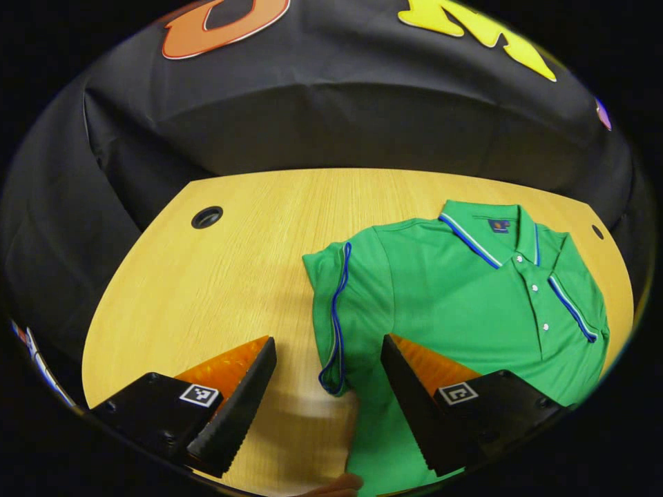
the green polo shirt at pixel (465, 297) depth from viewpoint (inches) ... 6.9
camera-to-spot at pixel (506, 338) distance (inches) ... 5.4
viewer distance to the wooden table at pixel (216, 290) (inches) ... 7.9
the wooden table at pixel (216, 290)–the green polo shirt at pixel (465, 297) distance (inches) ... 9.6
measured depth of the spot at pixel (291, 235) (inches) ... 10.0
